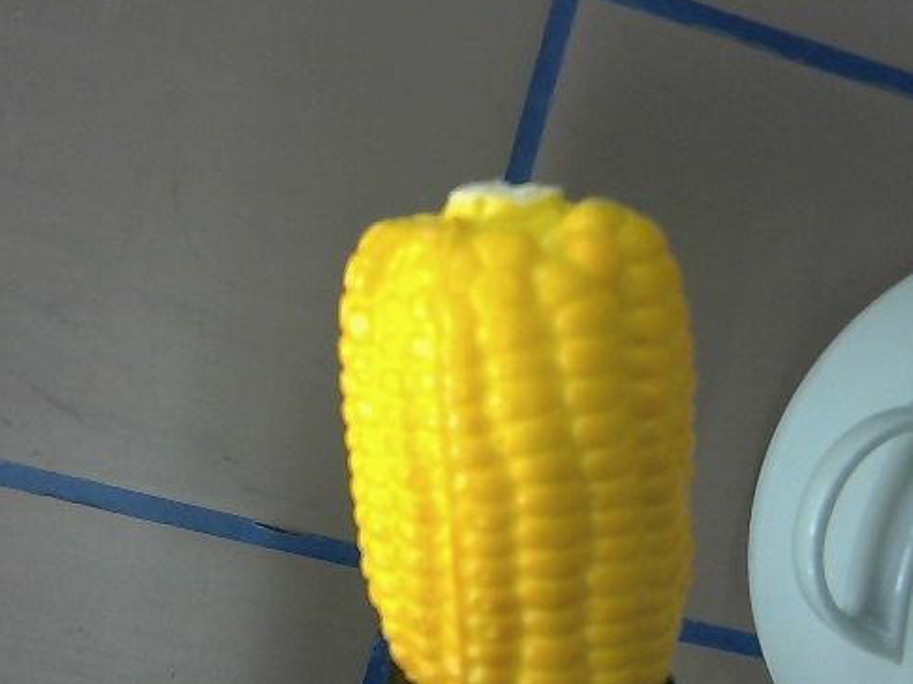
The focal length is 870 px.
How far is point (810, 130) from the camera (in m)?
0.343
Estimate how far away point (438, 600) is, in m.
0.122
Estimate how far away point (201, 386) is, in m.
0.334
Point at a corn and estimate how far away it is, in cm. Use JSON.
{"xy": [515, 350], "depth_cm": 10.9}
